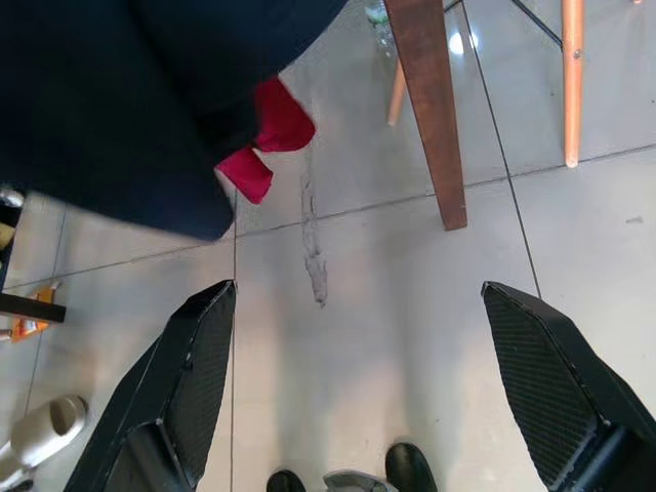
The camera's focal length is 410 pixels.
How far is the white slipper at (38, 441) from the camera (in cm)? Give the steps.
Real span: about 10.7 cm
Edges: (21, 419), (50, 456)
Apparent span = sqrt((50 - 21)^2 + (456 - 419)^2) = 47 px
Distance from the camera = focal length * real span / apparent span = 410 * 10.7 / 47 = 93.3 cm
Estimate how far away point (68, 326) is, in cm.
102.1
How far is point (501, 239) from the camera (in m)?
0.724
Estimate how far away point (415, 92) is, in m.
0.366
